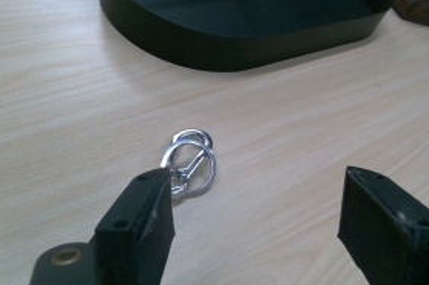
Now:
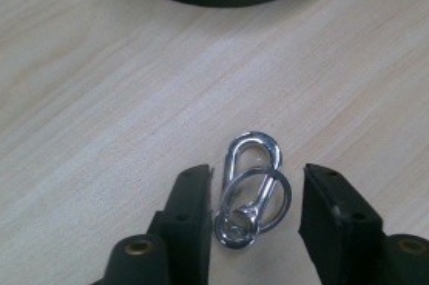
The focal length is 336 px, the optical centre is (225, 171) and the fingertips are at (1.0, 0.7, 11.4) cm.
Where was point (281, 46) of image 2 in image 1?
[223, 95]
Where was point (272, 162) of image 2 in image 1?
[206, 146]
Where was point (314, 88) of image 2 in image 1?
[242, 120]
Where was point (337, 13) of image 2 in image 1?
[263, 87]
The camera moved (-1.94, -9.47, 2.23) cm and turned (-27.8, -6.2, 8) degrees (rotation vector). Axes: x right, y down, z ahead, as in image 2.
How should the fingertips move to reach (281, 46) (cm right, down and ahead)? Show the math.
Same point in image 1: (223, 95)
Lens distortion: small
Corrected for the turn = (223, 95) rotated by (27.8, 6.2, -8) degrees = (237, -118)
Shift in y = -118 - 46 = -164 px
Pixels from centre = -118 - 171 = -289 px
Depth = (focal length * move down - pixels from centre * move ahead) / shift = (336 * (-9.47) - (-289) * 2.23) / (-164) = (-3181.92 - (-644.47)) / (-164) = -2537.45 / (-164) = 15.5 cm
Right of the camera = (x - centre x) * depth / focal length = (281 - 225) * 15.5 / 336 = 2.6 cm
Down from the camera = (y - centre y) * depth / focal length = (46 - 171) * 15.5 / 336 = -5.8 cm
Offset = (right, down, depth) - fingertips = (2.6, -5.8, 15.5) - (1.0, 0.7, 11.4) = (1.6, -6.5, 4.1) cm
Is that point where the fingertips would close? no
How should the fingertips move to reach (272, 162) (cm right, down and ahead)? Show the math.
Same point in image 1: (206, 146)
Lens distortion: small
Corrected for the turn = (206, 146) rotated by (27.8, 6.2, -8) degrees = (226, -38)
Shift in y = -38 - 162 = -200 px
Pixels from centre = -38 - 171 = -209 px
Depth = (focal length * move down - pixels from centre * move ahead) / shift = (336 * (-9.47) - (-209) * 2.23) / (-200) = (-3181.92 - (-466.07)) / (-200) = -2715.85 / (-200) = 13.6 cm
Right of the camera = (x - centre x) * depth / focal length = (272 - 225) * 13.6 / 336 = 1.9 cm
Down from the camera = (y - centre y) * depth / focal length = (162 - 171) * 13.6 / 336 = -0.4 cm
Offset = (right, down, depth) - fingertips = (1.9, -0.4, 13.6) - (1.0, 0.7, 11.4) = (0.9, -1.1, 2.2) cm
Is that point where the fingertips would close? no
